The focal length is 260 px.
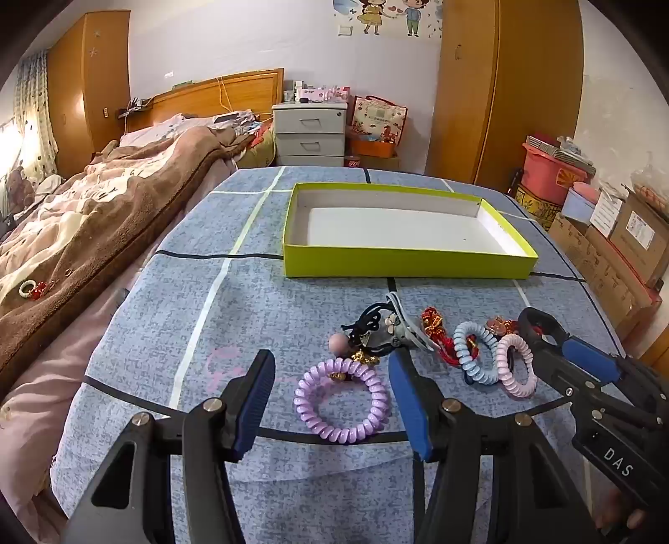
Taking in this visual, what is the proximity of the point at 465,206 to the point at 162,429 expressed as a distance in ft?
1.341

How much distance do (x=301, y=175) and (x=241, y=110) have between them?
1503mm

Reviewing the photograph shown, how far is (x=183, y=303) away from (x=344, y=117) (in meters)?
1.313

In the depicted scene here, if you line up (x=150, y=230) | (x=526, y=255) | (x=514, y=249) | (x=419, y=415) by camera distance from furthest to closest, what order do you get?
(x=150, y=230)
(x=514, y=249)
(x=526, y=255)
(x=419, y=415)

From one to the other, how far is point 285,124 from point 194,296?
4.260 ft

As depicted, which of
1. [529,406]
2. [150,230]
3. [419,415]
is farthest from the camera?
[150,230]

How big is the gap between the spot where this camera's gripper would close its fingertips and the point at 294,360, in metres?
0.048

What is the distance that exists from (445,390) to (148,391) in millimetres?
205

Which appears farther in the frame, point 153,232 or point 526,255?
point 153,232

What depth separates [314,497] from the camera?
102 mm

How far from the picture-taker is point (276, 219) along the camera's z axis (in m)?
0.303

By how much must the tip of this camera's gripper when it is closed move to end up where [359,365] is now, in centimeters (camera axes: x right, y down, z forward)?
(1.7, 1.1, 1.7)

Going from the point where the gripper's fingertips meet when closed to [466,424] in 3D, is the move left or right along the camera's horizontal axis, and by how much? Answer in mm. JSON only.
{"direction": "right", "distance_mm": 43}

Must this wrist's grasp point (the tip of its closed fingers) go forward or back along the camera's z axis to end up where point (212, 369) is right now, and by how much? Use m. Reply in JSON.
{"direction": "forward", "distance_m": 0.027}

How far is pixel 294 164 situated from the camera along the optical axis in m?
1.334

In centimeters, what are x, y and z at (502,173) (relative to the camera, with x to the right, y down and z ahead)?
(79.8, -52.9, 90.9)

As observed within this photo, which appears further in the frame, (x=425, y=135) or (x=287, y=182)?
(x=425, y=135)

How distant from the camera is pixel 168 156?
2.679ft

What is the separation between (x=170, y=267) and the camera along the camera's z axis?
0.226m

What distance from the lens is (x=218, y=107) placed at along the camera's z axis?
4.443 feet

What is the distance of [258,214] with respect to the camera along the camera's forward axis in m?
0.312

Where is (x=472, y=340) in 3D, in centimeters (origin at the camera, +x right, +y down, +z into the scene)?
(10.6, 3.9, 17.0)

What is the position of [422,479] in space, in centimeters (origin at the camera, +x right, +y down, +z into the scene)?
(5.2, 10.8, 10.9)

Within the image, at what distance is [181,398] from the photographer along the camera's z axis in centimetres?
13.9

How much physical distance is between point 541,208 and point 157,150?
1.878m

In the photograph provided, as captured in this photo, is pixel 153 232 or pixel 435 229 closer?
pixel 435 229

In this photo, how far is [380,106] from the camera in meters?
1.313
